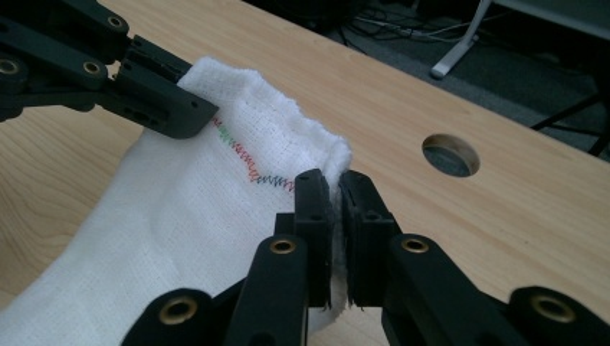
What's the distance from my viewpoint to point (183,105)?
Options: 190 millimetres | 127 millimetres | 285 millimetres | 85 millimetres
127 millimetres
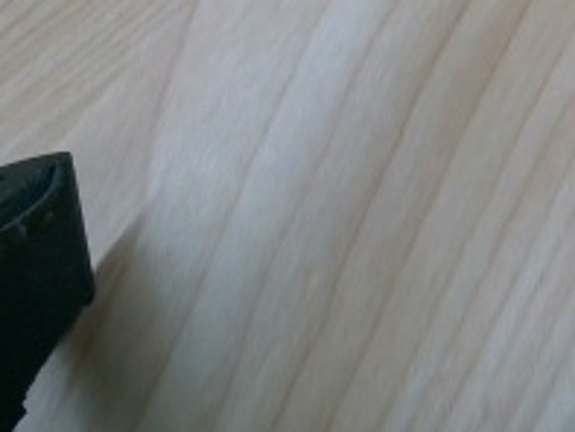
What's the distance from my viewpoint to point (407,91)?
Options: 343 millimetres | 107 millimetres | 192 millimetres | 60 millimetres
107 millimetres
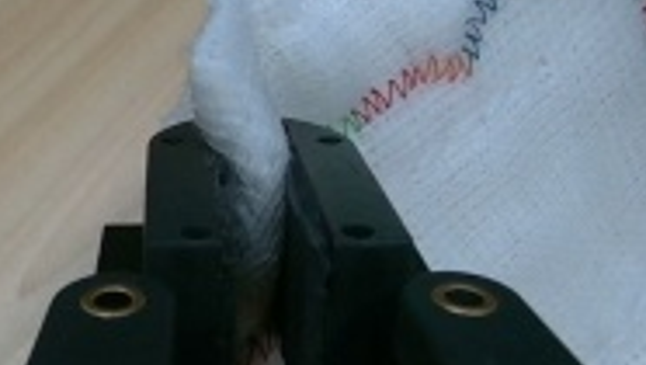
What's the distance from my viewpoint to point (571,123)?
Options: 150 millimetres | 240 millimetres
150 millimetres
